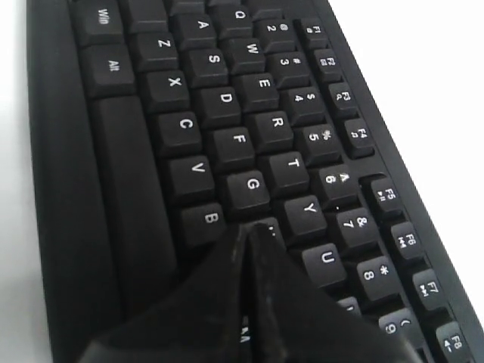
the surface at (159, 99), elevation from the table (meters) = 0.02
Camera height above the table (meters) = 0.14
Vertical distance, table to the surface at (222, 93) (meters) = 0.02
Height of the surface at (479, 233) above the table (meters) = 0.00
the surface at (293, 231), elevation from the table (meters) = 0.02
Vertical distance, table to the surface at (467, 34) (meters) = 0.00
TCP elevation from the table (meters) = 0.03
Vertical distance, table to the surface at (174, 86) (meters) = 0.02
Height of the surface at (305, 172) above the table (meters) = 0.02
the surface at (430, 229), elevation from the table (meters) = 0.02
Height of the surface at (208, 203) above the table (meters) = 0.02
